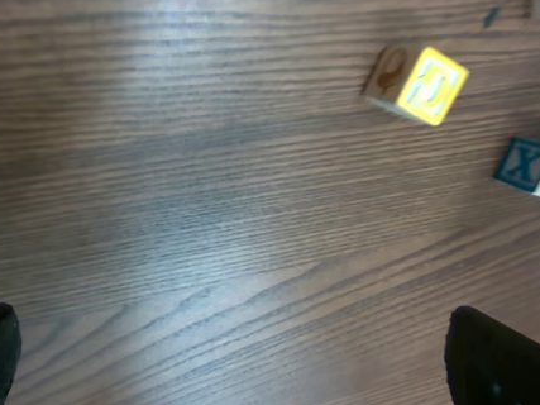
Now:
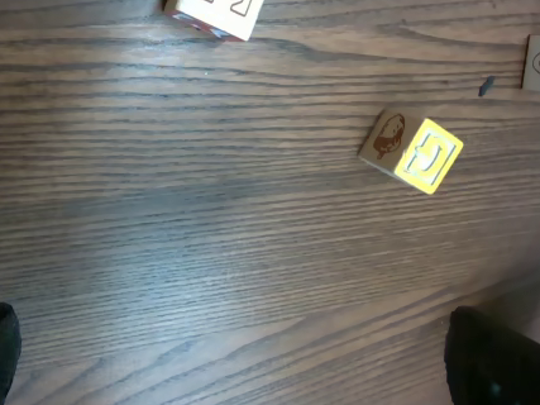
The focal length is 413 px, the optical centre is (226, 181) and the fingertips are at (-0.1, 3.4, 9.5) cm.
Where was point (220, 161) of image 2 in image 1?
[226, 105]
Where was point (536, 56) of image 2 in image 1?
out of view
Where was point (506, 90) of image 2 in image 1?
[513, 20]
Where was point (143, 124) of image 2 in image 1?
[149, 71]
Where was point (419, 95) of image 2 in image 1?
[421, 30]
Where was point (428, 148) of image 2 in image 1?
[430, 77]
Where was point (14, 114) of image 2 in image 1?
[26, 67]
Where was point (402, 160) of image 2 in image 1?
[404, 90]
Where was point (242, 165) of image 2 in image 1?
[247, 108]
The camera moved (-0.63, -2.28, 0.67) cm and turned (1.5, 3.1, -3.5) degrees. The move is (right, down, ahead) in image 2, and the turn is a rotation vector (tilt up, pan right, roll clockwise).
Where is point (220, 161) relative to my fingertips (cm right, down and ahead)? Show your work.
Match in image 1: (226, 105)
Lens distortion: small
Corrected for the turn = (226, 105) rotated by (-1.5, -3.1, 3.5) degrees = (208, 116)
Disparity in y = 116 − 161 = -45 px
Pixels from centre = 116 − 181 = -65 px
Depth = (focal length × move down − pixels from centre × move ahead) / disparity = (413 × (-2.28) − (-65) × 0.67) / (-45) = (-941.64 − (-43.55)) / (-45) = -898.09 / (-45) = 20.0 cm
Right of the camera = (x − centre x) × depth / focal length = (220 − 226) × 20.0 / 413 = -0.3 cm
Down from the camera = (y − centre y) × depth / focal length = (161 − 181) × 20.0 / 413 = -1.0 cm
From the fingertips = (right, down, depth) − fingertips = (-0.3, -1.0, 20.0) − (-0.1, 3.4, 9.5) = (-0.2, -4.4, 10.5) cm
Between the fingers? no
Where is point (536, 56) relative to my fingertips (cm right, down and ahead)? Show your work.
Match in image 1: out of view, so can't triangulate
Depth ≈ 22.5 cm
Right of the camera ≈ 17.2 cm
Down from the camera ≈ -7.0 cm
From the fingertips = (right, down, depth) − fingertips = (17.2, -7.0, 22.5) − (-0.1, 3.4, 9.5) = (17.3, -10.4, 13.0) cm
Between the fingers? no
